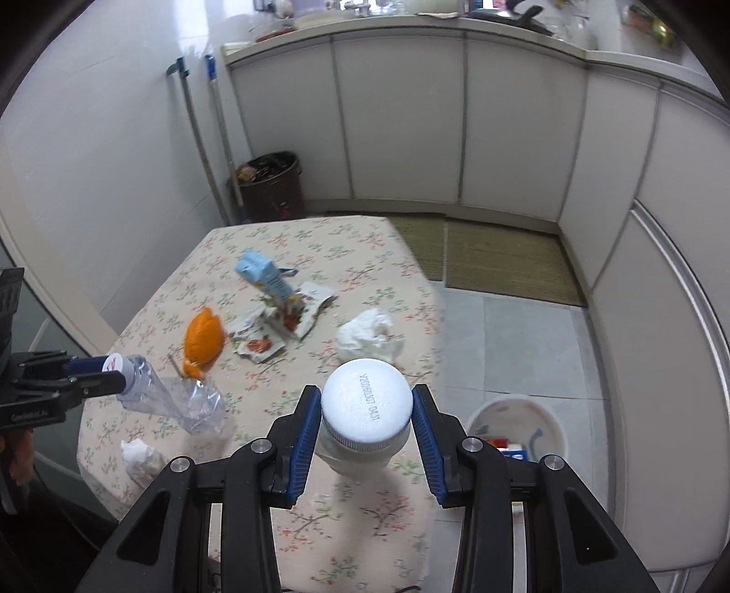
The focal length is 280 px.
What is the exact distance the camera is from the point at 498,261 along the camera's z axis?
840mm

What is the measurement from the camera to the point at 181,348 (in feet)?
1.332

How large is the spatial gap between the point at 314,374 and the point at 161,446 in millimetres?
261

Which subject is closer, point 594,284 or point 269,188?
point 594,284

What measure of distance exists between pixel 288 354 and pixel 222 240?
0.388 metres

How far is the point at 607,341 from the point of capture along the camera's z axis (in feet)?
1.671

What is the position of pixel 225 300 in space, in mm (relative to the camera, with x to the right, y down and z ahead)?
(-257, -36, 467)

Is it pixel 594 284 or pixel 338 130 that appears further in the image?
pixel 338 130

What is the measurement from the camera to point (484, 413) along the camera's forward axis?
392 mm

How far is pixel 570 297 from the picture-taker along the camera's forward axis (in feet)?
2.351

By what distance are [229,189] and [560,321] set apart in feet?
3.718

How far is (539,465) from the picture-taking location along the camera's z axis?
6.7 cm

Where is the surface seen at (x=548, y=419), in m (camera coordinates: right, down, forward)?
(0.290, 0.158, 0.362)

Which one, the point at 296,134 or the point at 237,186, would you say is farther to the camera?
the point at 296,134

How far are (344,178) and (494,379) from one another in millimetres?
835

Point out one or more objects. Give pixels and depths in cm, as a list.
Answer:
- white bottle [365, 420]: 10.3 cm

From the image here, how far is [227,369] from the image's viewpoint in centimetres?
37.4

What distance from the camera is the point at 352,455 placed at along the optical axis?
123 millimetres
